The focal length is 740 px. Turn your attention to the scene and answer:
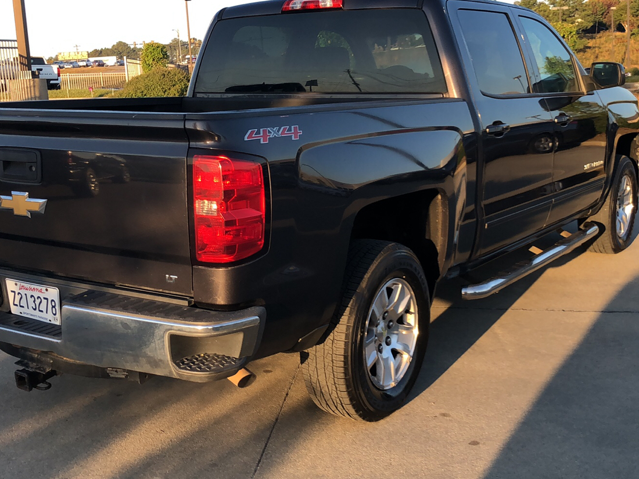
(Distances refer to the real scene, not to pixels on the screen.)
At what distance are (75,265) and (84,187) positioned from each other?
33 cm

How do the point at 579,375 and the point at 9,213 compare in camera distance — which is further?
the point at 579,375

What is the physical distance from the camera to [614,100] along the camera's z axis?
20.2 feet

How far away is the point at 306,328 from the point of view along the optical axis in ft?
9.86

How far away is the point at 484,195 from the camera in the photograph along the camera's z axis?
4.14 metres

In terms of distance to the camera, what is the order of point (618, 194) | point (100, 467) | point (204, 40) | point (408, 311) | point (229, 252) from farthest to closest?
point (618, 194) → point (204, 40) → point (408, 311) → point (100, 467) → point (229, 252)

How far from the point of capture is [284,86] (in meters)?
4.56

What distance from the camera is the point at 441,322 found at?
196 inches

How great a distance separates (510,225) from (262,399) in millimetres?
1873

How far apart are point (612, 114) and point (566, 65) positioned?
2.58 feet

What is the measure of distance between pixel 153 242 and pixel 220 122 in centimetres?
51

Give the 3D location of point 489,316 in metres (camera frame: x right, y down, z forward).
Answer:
(1.16, 0.52, 5.09)

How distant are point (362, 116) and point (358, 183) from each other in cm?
32

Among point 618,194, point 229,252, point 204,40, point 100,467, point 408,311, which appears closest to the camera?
point 229,252

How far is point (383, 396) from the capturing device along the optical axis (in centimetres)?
354

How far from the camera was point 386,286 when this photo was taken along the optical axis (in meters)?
3.50

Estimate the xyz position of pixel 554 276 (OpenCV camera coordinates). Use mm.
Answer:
(1914, 298, 6093)

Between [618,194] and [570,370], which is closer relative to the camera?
[570,370]

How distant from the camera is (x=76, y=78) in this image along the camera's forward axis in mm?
37885

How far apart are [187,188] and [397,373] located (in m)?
1.62

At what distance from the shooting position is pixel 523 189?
180 inches

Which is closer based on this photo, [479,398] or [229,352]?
[229,352]

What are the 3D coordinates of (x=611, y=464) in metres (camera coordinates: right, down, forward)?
(1.22, 0.94, 3.13)
